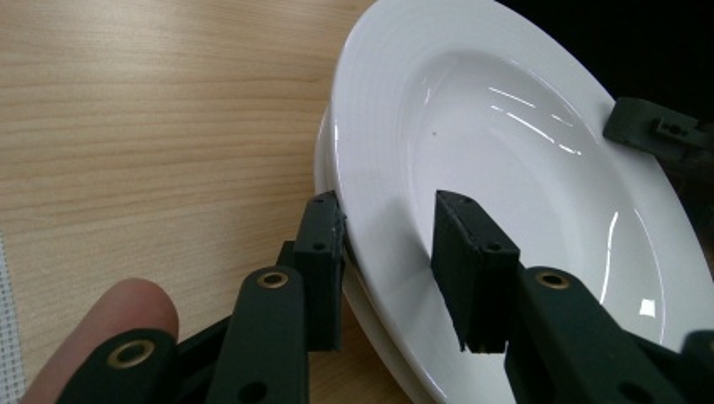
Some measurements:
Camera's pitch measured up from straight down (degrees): 46
